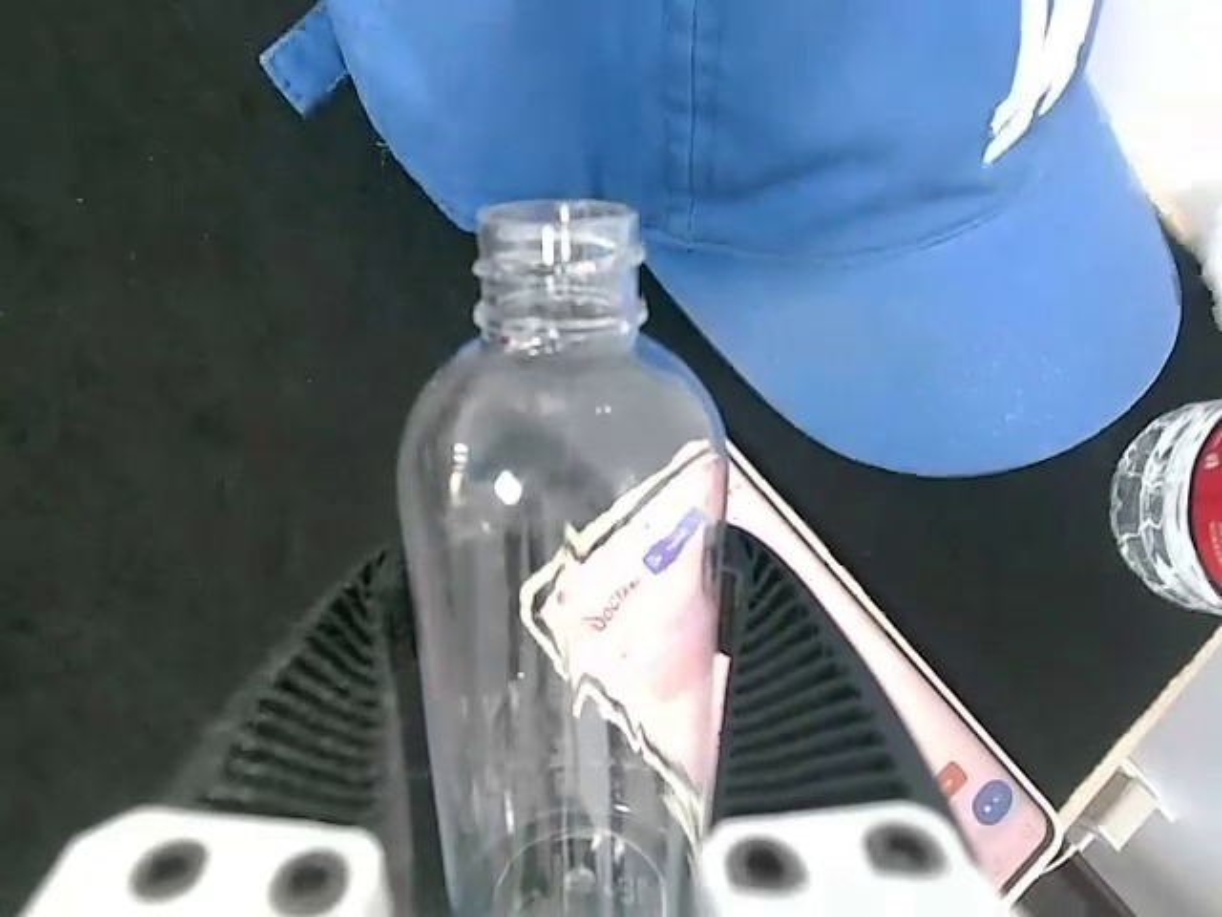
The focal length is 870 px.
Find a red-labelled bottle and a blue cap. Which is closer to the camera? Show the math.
Red-labelled bottle: pixel (1180, 509), depth ≈ 23.3 cm
Blue cap: pixel (764, 213), depth ≈ 20.2 cm
Depths: 20.2 < 23.3
Closer: blue cap
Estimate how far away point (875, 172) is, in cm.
18.7
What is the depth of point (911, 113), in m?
0.174
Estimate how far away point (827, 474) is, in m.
0.248
